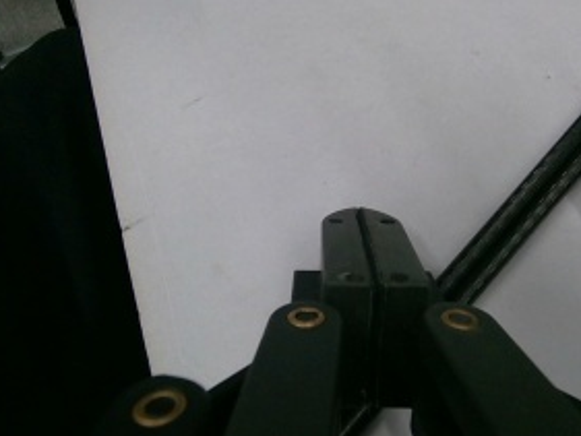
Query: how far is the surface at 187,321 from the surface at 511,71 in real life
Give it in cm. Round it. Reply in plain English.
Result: 12 cm or so.
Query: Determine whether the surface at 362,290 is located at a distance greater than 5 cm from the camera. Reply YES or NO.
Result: YES
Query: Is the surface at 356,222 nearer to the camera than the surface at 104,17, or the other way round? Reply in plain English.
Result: Should be the surface at 356,222.
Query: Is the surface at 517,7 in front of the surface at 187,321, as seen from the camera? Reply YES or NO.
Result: NO
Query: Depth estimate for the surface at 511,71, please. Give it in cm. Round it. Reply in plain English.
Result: I'd estimate 13 cm.
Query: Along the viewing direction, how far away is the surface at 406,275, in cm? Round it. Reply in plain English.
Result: Somewhere near 7 cm.
